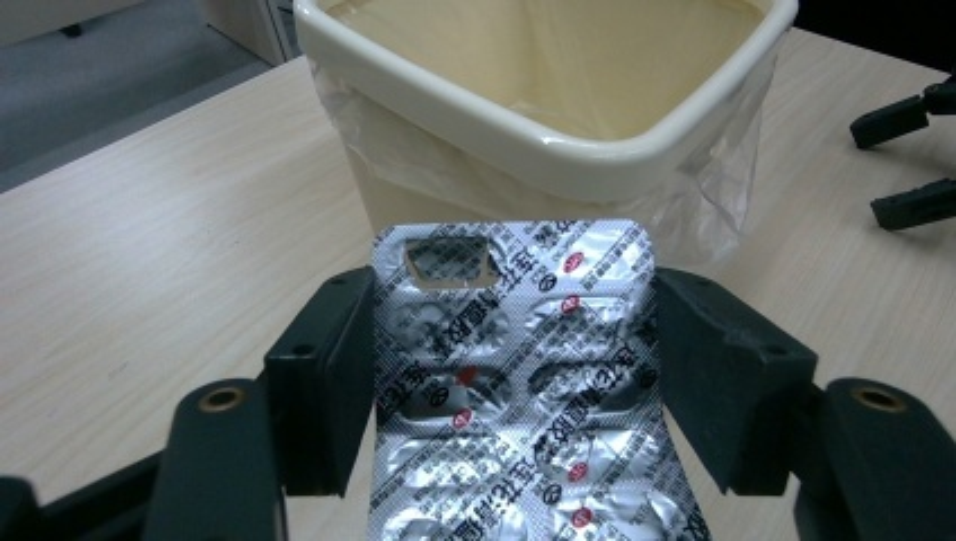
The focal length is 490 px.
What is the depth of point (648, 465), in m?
0.09
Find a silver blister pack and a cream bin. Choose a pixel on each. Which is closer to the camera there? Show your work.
Silver blister pack: pixel (524, 382), depth ~ 9.4 cm
Cream bin: pixel (542, 102), depth ~ 31.8 cm
Compare the depths: 9.4 < 31.8
Closer to the camera: silver blister pack
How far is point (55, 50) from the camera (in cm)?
181.5
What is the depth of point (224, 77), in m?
1.68
